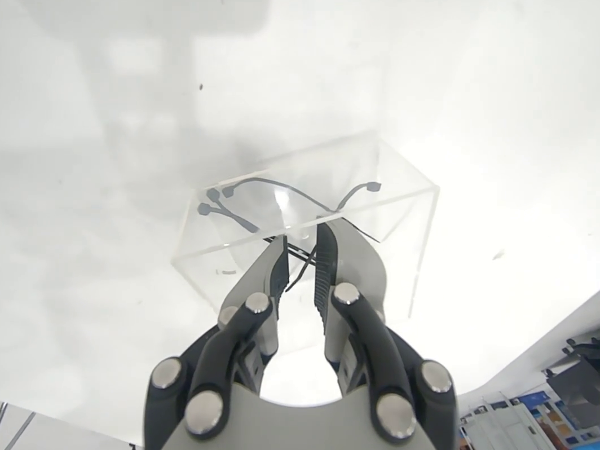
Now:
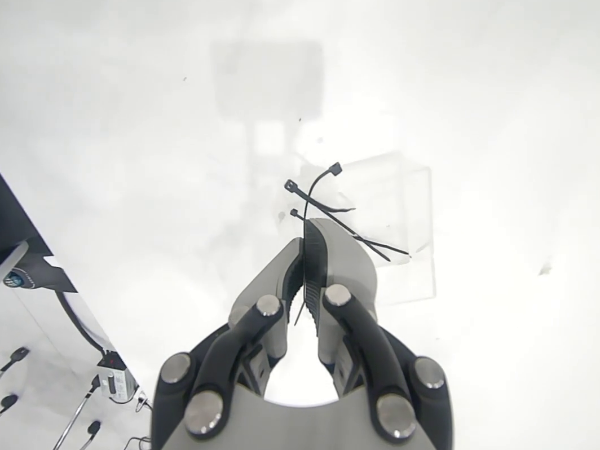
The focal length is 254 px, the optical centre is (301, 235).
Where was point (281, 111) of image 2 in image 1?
[162, 59]
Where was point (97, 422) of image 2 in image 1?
hidden
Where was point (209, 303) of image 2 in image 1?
[117, 339]
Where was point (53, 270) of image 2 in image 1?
out of view
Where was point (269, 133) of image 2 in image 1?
[146, 104]
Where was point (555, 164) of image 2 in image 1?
[548, 148]
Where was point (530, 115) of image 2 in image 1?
[545, 84]
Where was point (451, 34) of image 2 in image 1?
out of view
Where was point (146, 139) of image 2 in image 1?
out of view
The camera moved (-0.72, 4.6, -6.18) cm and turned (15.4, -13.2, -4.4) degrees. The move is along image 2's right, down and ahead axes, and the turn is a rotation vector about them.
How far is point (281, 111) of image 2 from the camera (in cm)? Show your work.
Same point in image 1: (162, 59)
Lens distortion: small
With the camera's turn undone = (162, 59) rotated by (-15.4, 13.2, 4.4) degrees = (251, 149)
Shift in y = 149 - 111 = 38 px
Pixels from centre = 149 - 235 = -86 px
Depth = (focal length · move down - pixels from centre · move ahead) / shift = (254 · 4.6 - (-86) · (-6.18)) / 38 = (1168.4 - 531.48) / 38 = 636.92 / 38 = 16.8 cm
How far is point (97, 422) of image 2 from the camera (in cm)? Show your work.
Same point in image 1: hidden, so can't triangulate
Depth by eye ≈ 152.5 cm
